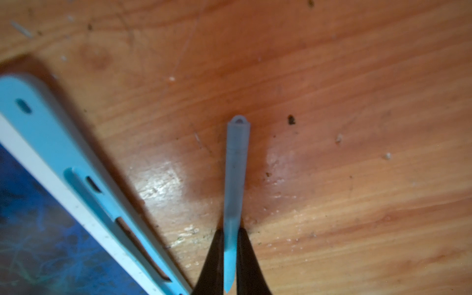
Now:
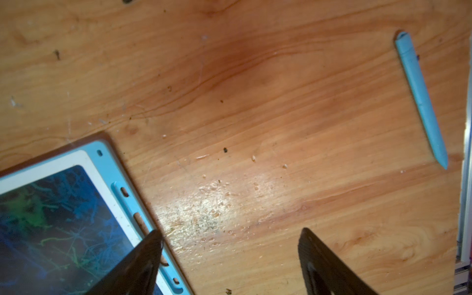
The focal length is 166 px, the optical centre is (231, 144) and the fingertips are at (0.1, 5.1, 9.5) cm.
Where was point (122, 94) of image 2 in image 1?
out of view
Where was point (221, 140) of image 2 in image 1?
[289, 98]
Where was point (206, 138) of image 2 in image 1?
[258, 91]
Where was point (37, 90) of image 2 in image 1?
out of view
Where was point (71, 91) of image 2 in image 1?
out of view
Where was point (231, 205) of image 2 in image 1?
[279, 211]
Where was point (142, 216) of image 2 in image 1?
[131, 225]
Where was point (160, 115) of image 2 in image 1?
[161, 27]
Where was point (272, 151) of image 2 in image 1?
[376, 128]
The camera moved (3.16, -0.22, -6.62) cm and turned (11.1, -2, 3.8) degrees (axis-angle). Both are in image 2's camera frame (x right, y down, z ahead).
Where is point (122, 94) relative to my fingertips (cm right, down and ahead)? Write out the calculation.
In image 1: out of view, so can't triangulate
Depth by eye ≈ 11.9 cm
Right of the camera ≈ -7.9 cm
Down from the camera ≈ -3.3 cm
Offset = (right, down, depth) − fingertips = (-7.9, -3.3, 11.9) − (0.1, 5.1, 9.5) = (-8.0, -8.4, 2.4) cm
Would closing now pinch that exact spot? no
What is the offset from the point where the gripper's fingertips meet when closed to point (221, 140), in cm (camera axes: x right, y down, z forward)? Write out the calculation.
In image 1: (289, 98)
Lens distortion: small
Corrected for the turn = (289, 98) rotated by (-11.1, 2, -3.8) degrees = (291, 127)
Parallax in x = 291 − 221 = 70 px
Pixels from centre = 291 − 231 = 60 px
Depth = (focal length × move right − pixels from centre × move ahead) / parallax = (166 × 3.16 − 60 × (-6.62)) / 70 = (524.56 − (-397.2)) / 70 = 921.76 / 70 = 13.2 cm
Right of the camera = (x − centre x) × depth / focal length = (221 − 231) × 13.2 / 166 = -0.8 cm
Down from the camera = (y − centre y) × depth / focal length = (140 − 144) × 13.2 / 166 = -0.3 cm
Offset = (right, down, depth) − fingertips = (-0.8, -0.3, 13.2) − (0.1, 5.1, 9.5) = (-0.9, -5.4, 3.7) cm
Would closing now pinch that exact spot? no
